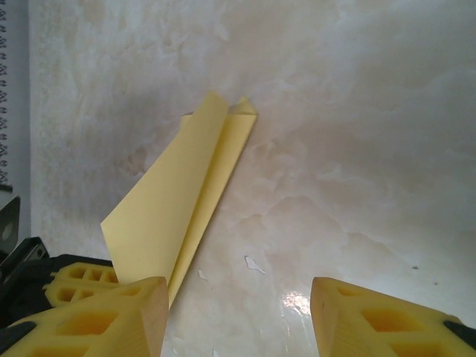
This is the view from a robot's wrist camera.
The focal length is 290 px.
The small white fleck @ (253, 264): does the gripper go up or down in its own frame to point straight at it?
down
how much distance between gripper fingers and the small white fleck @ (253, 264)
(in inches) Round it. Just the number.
3
